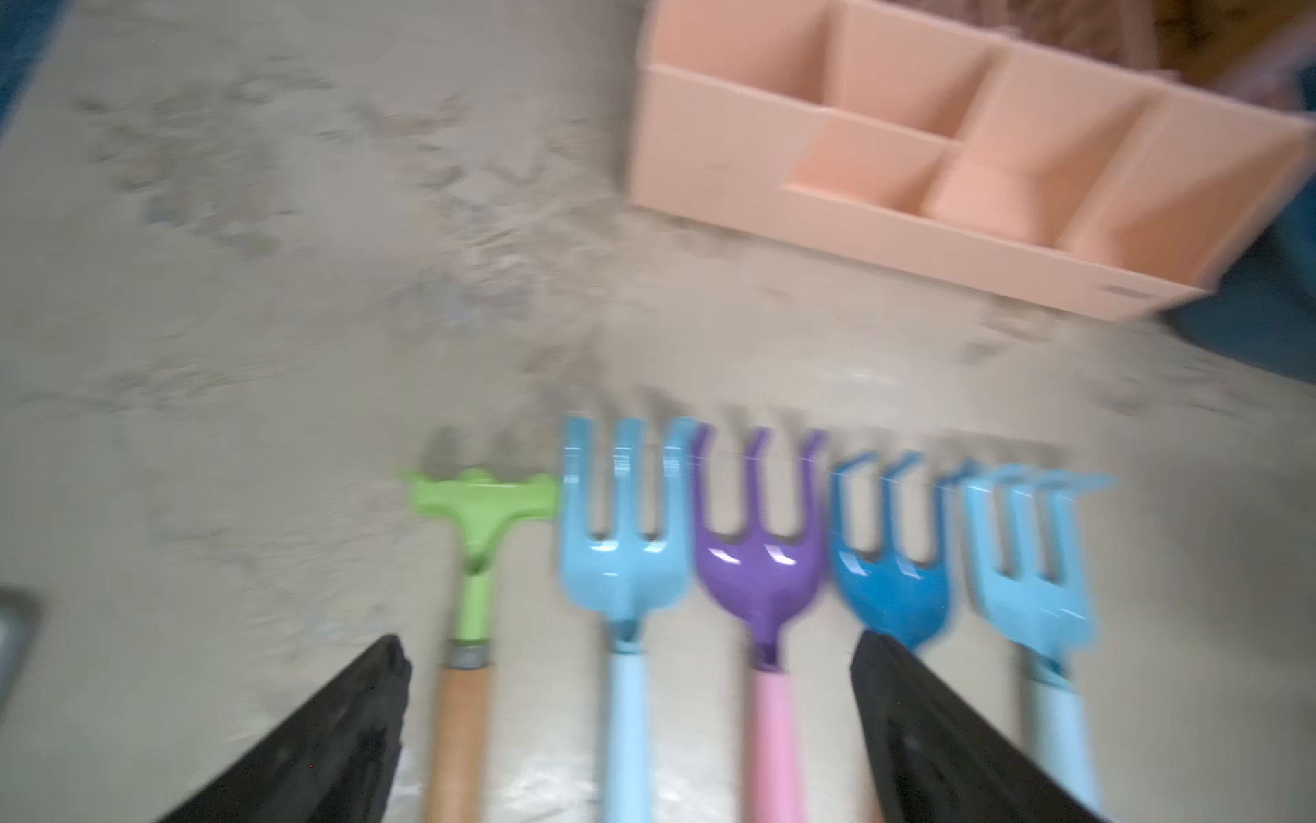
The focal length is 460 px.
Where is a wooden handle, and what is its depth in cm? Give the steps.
Pixel: (463, 690)
Edge pixels: (434, 742), (485, 746)
Size in pixels = sqrt((485 - 434)**2 + (746 - 742)**2) = 51 px
True size ~ 2.0 cm
Depth = focal length * true size / size in pixels = 460 * 2.0 / 51 = 18.0 cm
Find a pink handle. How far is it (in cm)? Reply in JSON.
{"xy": [778, 798], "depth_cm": 19.9}
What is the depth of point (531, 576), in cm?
22.6
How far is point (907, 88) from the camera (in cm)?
23.5
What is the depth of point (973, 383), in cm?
27.8
